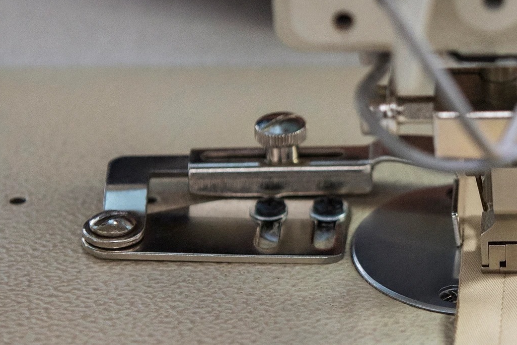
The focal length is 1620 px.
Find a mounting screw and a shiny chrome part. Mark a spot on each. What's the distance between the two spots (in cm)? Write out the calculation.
Mounting screw: at (112, 229), depth ~ 37.0 cm
Shiny chrome part: at (205, 221), depth ~ 38.1 cm
Offset in the image plane ~ 1.9 cm
Depth offset = 38.1 - 37.0 = 1.1 cm
Distance = sqrt(offset in the image plane**2 + depth offset**2) = sqrt(1.9**2 + 1.1**2) = 2.2 cm
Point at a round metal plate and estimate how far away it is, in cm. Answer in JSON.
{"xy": [411, 249], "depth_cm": 36.9}
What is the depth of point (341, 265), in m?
0.367
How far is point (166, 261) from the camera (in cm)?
36.6
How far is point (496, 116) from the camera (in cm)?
32.3
